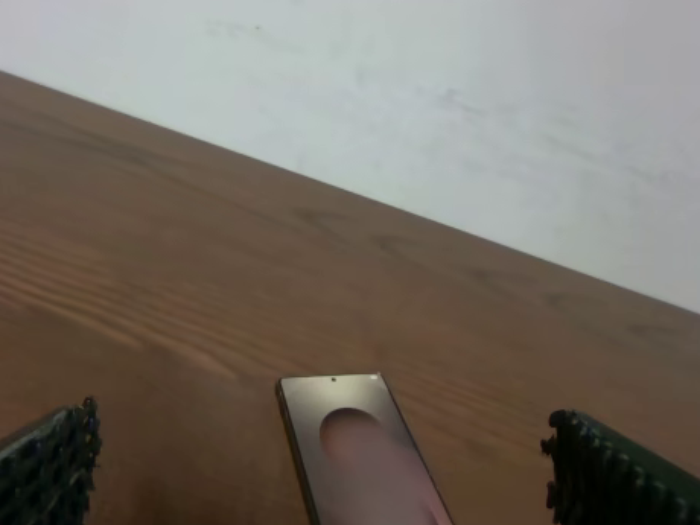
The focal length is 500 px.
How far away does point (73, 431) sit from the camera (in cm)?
8.5

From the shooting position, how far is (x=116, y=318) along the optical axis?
0.319 m

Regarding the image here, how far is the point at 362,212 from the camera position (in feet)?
1.906

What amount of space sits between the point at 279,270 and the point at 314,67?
0.255 m

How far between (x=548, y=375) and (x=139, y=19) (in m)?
0.555

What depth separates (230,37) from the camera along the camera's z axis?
0.538 m

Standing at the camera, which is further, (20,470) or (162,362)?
(162,362)

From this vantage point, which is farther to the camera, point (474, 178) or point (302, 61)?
point (474, 178)

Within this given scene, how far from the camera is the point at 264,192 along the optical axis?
1.763 feet

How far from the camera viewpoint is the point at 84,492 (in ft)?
0.292

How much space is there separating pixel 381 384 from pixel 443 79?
1.191 feet

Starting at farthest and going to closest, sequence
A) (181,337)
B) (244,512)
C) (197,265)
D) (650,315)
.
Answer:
1. (650,315)
2. (197,265)
3. (181,337)
4. (244,512)

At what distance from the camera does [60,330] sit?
0.970ft

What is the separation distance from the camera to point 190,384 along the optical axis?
0.975 feet

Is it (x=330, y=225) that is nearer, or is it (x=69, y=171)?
(x=69, y=171)

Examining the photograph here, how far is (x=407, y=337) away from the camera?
0.411 meters

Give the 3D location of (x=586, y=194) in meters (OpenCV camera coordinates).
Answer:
(0.285, -0.083, 0.603)

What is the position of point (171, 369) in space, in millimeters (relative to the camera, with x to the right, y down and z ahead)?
(-110, 66, 301)

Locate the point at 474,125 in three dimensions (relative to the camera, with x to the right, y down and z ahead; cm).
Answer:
(14.1, -15.7, 57.0)

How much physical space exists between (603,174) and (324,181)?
331mm

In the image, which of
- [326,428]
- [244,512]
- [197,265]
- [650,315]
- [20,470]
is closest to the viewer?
[20,470]

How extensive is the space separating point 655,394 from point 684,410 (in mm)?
27

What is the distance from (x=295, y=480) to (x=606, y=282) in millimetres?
547
